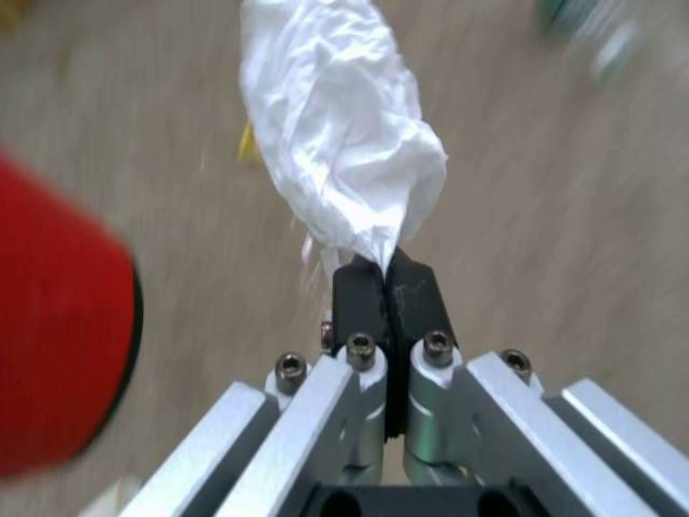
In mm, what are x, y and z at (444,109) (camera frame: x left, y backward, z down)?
(-160, -569, -182)

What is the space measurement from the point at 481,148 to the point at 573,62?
0.18 m

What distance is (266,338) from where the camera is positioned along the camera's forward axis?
19.13 inches

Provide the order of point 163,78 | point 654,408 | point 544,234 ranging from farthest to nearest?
point 163,78 → point 544,234 → point 654,408

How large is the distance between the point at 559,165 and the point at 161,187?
2.233 ft

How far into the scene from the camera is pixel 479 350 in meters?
0.41

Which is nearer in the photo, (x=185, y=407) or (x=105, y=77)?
(x=185, y=407)

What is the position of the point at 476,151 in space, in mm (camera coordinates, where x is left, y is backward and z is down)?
(-193, -521, -120)

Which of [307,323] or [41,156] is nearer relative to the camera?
[307,323]

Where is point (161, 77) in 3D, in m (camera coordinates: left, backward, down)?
(0.451, -0.854, -0.335)

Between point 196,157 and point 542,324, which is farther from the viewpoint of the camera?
point 196,157

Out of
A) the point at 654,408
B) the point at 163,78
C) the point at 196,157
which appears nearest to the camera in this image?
the point at 654,408

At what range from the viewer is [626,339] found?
37.3 centimetres

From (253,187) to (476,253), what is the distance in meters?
0.38

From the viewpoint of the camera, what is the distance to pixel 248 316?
1.670 ft

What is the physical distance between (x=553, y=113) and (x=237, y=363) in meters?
0.53

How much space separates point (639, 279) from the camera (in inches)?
15.46

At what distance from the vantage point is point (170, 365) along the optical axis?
1.678 feet

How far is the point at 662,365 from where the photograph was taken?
1.165 feet

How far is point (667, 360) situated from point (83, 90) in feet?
4.11

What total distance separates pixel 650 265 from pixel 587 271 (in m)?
0.06

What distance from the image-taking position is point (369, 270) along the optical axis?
0.13 meters

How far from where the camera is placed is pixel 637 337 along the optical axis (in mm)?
371
